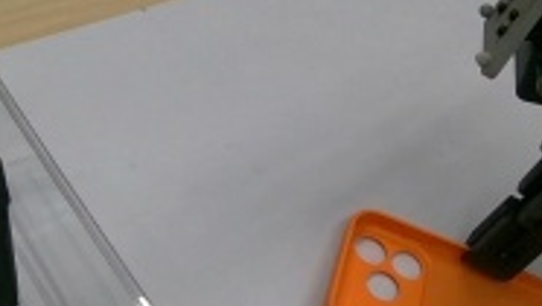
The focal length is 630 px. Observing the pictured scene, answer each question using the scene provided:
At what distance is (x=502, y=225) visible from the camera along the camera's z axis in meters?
0.291

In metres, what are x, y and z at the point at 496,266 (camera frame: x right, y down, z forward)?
(0.107, 0.054, 0.300)

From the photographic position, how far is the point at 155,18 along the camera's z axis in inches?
15.87

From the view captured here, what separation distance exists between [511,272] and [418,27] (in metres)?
0.225

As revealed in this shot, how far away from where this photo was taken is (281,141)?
353 mm

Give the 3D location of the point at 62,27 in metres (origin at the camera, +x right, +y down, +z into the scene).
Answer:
(-0.135, -0.081, 0.409)

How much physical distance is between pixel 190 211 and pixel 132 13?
15.9cm

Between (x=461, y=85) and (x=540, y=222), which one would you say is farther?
(x=461, y=85)

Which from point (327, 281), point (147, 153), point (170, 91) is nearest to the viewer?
point (327, 281)

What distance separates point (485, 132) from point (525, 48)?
0.174 metres

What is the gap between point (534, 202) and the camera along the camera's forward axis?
0.277 metres

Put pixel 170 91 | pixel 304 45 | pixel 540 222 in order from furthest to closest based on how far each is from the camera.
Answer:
pixel 304 45 → pixel 170 91 → pixel 540 222

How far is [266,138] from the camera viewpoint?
1.155 feet

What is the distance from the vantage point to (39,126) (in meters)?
0.321

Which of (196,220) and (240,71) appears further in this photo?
(240,71)

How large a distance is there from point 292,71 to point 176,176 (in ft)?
0.389

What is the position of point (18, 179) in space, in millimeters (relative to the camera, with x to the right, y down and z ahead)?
(-119, 12, 295)

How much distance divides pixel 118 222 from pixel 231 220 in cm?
5.4

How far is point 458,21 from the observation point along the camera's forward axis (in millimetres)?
484

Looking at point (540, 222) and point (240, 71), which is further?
point (240, 71)

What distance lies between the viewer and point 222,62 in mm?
390

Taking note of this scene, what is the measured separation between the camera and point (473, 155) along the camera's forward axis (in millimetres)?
384

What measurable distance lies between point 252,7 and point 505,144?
0.188 m
